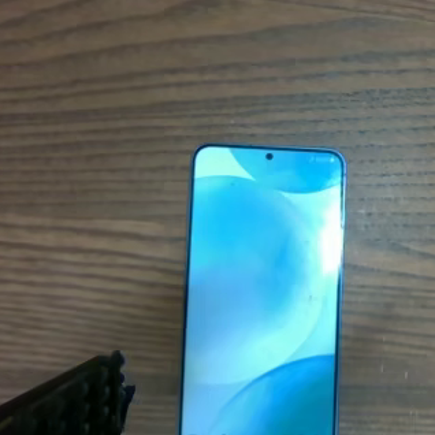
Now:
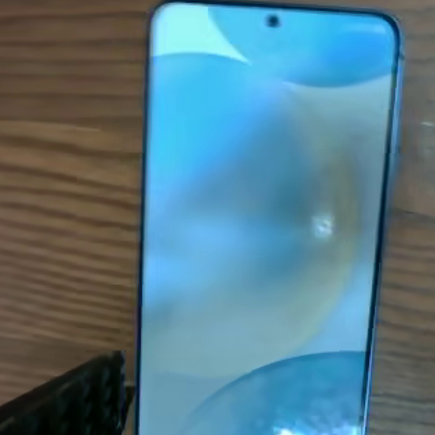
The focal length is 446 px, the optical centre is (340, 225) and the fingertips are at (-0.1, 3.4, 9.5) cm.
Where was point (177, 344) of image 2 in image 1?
[210, 362]
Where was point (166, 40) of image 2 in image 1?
[204, 168]
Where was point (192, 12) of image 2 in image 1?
[220, 152]
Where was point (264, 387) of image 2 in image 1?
[270, 386]
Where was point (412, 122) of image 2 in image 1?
[352, 211]
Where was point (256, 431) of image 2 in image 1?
[266, 417]
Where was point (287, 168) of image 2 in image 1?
[280, 243]
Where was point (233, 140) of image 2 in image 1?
[247, 227]
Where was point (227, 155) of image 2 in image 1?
[243, 237]
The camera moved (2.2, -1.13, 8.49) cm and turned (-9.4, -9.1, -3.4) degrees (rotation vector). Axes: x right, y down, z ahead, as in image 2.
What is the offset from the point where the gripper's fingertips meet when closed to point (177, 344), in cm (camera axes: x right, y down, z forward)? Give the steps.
Match in image 1: (210, 362)
Lens distortion: small
Without the rotation = (210, 362) rotated by (9.4, 9.1, 3.4) degrees = (282, 277)
Parallax in x = 282 - 177 = 105 px
Pixels from centre = 282 - 340 = -58 px
Depth = (focal length · move right - pixels from centre · move ahead) / parallax = (446 · 2.2 - (-58) · 8.49) / 105 = (981.2 - (-492.42)) / 105 = 1473.62 / 105 = 14.0 cm
Right of the camera = (x - centre x) · depth / focal length = (177 - 340) · 14.0 / 446 = -5.1 cm
Down from the camera = (y - centre y) · depth / focal length = (344 - 225) · 14.0 / 446 = 3.7 cm
From the fingertips = (right, down, depth) - fingertips = (-5.1, 3.7, 14.0) - (-0.1, 3.4, 9.5) = (-5.0, 0.3, 4.5) cm
Would closing now pinch that exact spot? no
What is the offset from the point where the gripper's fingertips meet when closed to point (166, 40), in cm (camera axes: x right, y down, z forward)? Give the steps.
Match in image 1: (204, 168)
Lens distortion: small
Without the rotation = (204, 168) rotated by (9.4, 9.1, 3.4) degrees = (281, 89)
Parallax in x = 281 - 166 = 115 px
Pixels from centre = 281 - 340 = -59 px
Depth = (focal length · move right - pixels from centre · move ahead) / parallax = (446 · 2.2 - (-59) · 8.49) / 115 = (981.2 - (-500.91)) / 115 = 1482.11 / 115 = 12.9 cm
Right of the camera = (x - centre x) · depth / focal length = (166 - 340) · 12.9 / 446 = -5.0 cm
Down from the camera = (y - centre y) · depth / focal length = (40 - 225) · 12.9 / 446 = -5.4 cm
From the fingertips = (right, down, depth) - fingertips = (-5.0, -5.4, 12.9) - (-0.1, 3.4, 9.5) = (-4.9, -8.8, 3.4) cm
Would closing now pinch that exact spot? no
